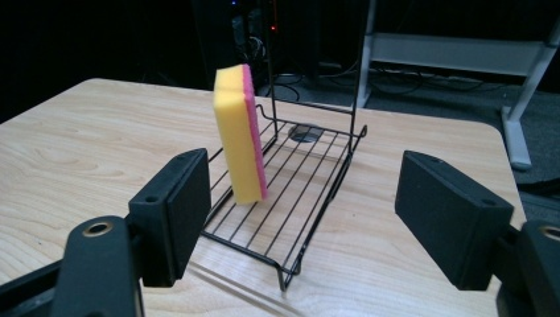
What's the overall length of the sponge? In inches, please.

4.8

Quick check: width of the sponge? In inches, please.

1.2

